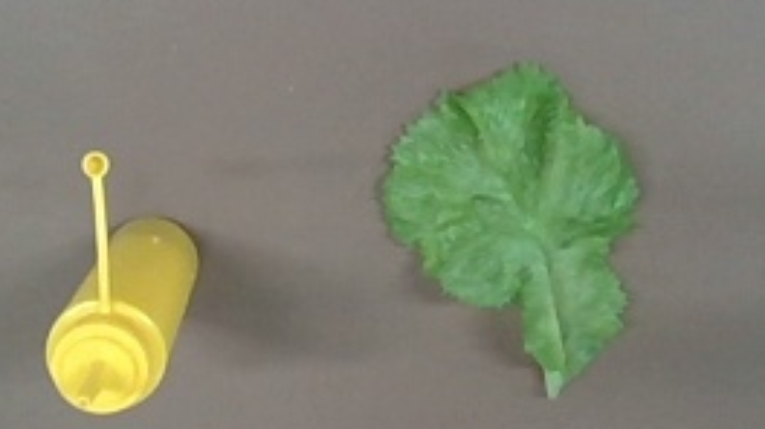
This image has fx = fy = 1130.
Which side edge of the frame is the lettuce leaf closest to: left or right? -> Right.
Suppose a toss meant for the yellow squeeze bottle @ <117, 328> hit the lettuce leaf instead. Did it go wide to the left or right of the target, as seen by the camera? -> Right.
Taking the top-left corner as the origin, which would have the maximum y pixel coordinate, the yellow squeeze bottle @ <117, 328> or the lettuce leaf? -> The yellow squeeze bottle.
